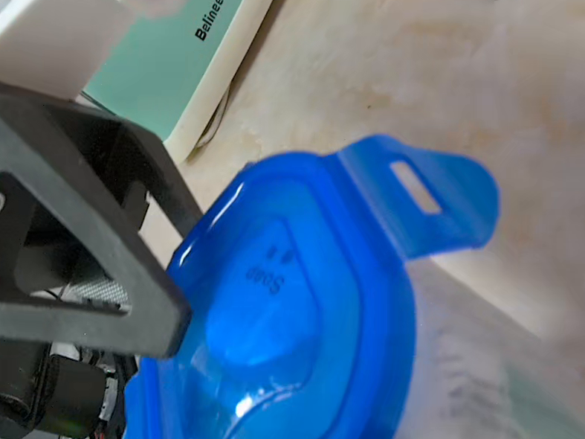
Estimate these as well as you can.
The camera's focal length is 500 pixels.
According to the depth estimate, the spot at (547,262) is 9.2 inches from the camera.
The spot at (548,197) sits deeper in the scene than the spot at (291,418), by 5.6 inches.
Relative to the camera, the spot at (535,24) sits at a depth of 11.3 inches.
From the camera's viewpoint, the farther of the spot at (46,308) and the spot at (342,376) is the spot at (46,308).
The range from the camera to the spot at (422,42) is 13.7 inches.
